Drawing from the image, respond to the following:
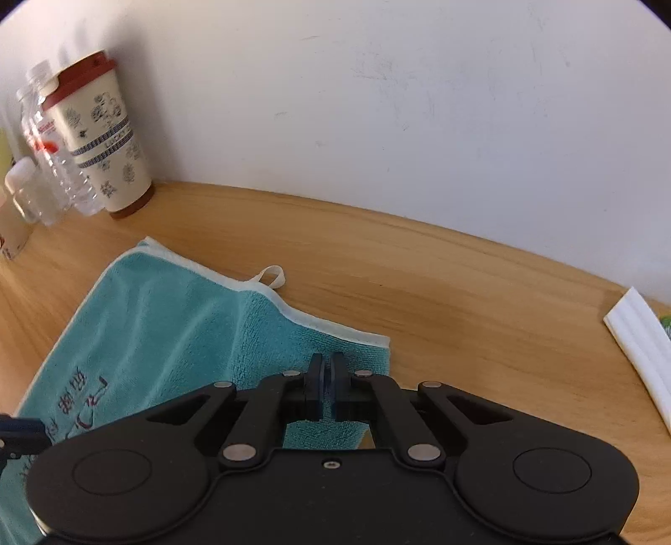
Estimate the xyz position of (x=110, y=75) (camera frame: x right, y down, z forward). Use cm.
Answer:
(-20.8, -20.6, 19.0)

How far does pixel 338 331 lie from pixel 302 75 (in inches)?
6.95

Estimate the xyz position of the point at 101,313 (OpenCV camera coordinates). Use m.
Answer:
(-0.181, 0.018, 0.204)

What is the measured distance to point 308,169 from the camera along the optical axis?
0.253 m

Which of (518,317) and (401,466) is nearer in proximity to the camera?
(401,466)

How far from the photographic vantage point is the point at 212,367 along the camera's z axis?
0.162 meters

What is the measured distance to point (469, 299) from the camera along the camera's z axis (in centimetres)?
19.8

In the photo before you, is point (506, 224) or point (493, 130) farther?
point (506, 224)

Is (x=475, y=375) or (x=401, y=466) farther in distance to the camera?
(x=475, y=375)

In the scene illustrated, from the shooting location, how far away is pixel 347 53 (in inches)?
6.26

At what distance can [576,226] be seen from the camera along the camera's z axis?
18.0 centimetres

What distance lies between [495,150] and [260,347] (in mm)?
193

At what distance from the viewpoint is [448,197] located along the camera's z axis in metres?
0.220

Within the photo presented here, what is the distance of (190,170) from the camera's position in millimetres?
307

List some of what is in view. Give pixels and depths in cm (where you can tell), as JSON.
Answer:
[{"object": "plain white wall", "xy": [378, 105], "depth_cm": 18.5}, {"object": "white ridged strip", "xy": [641, 348]}]

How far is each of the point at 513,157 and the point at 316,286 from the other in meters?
0.166

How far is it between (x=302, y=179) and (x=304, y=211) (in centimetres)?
2.9

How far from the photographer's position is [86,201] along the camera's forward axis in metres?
0.300
